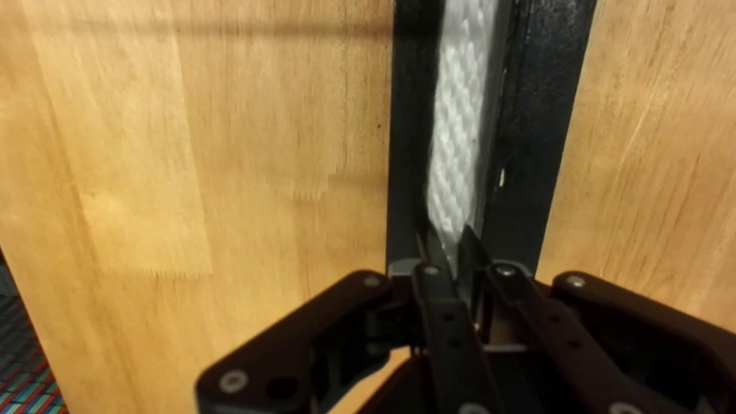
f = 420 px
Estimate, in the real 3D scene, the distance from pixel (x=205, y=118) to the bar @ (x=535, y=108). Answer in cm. 16.7cm
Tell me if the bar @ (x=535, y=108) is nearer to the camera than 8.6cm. no
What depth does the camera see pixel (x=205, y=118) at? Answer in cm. 22.8cm
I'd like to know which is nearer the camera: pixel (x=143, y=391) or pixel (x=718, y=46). pixel (x=718, y=46)
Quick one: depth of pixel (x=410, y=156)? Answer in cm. 16.8cm
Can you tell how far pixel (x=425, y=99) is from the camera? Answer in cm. 15.8cm
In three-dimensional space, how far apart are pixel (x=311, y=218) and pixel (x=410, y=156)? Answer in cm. 10.0cm
